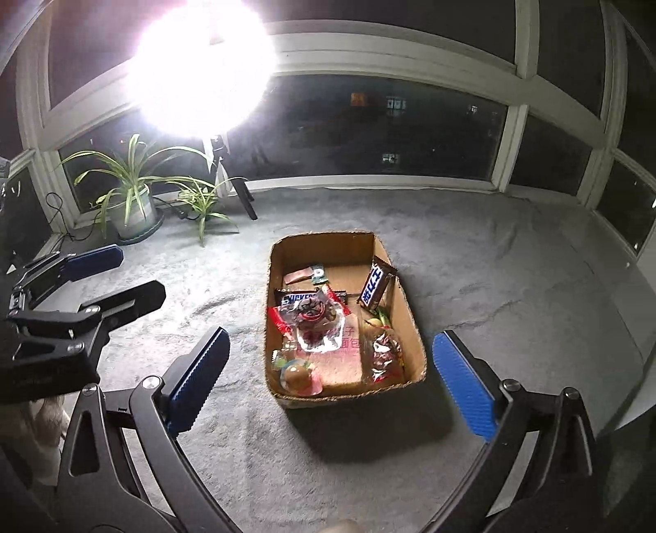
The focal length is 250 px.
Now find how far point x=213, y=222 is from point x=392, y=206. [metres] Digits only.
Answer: 0.436
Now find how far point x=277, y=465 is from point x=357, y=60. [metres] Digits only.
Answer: 0.720
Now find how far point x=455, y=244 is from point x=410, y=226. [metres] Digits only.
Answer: 0.109
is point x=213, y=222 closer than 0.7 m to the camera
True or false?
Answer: true
